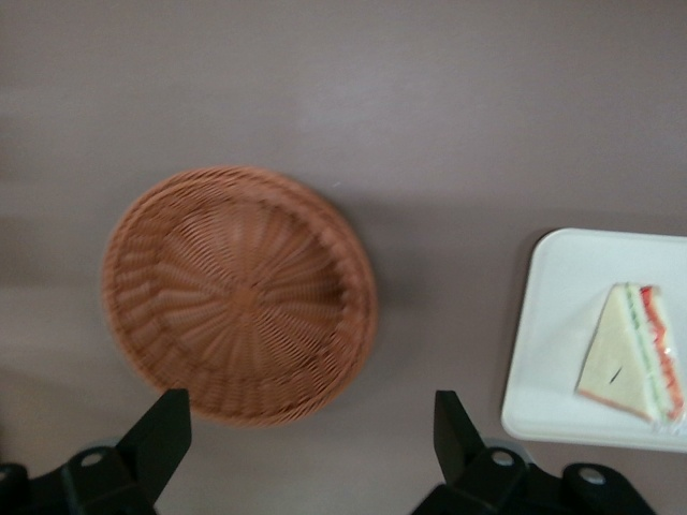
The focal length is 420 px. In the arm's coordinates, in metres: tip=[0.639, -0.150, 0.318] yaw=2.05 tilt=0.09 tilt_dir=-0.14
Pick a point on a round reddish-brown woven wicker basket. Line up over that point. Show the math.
Round reddish-brown woven wicker basket: pixel (239, 297)
Where the gripper would land: (345, 254)
Offset right in the image ≈ -0.124 m
Offset up in the image ≈ -0.062 m
Image right, in the arm's axes = (cos(yaw), sin(yaw)) = (cos(2.05), sin(2.05)) = (-0.461, 0.887)
Image up, in the arm's axes = (-sin(yaw), cos(yaw)) = (-0.887, -0.461)
Move = offset right × image right + offset up × image up = -0.124 × (-0.461, 0.887) + (-0.062) × (-0.887, -0.461) = (0.112, -0.081) m
Target = tip + move = (0.639, -0.150) + (0.112, -0.081) = (0.751, -0.231) m
Distance to move = √(0.112² + (-0.081)²) = 0.138 m
Lined up to begin with (within 0.02 m)? 0.138 ≥ 0.02, so no
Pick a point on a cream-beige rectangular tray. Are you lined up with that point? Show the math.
Cream-beige rectangular tray: pixel (578, 263)
Where the gripper would land: (345, 254)
Offset right in the image ≈ 0.258 m
Offset up in the image ≈ -0.024 m
Image right, in the arm's axes = (cos(yaw), sin(yaw)) = (cos(2.05), sin(2.05)) = (-0.461, 0.887)
Image up, in the arm's axes = (-sin(yaw), cos(yaw)) = (-0.887, -0.461)
Move = offset right × image right + offset up × image up = 0.258 × (-0.461, 0.887) + (-0.024) × (-0.887, -0.461) = (-0.098, 0.240) m
Target = tip + move = (0.639, -0.150) + (-0.098, 0.240) = (0.541, 0.090) m
Distance to move = √((-0.098)² + 0.240²) = 0.259 m
Lined up (within 0.02 m)? 0.259 ≥ 0.02, so no
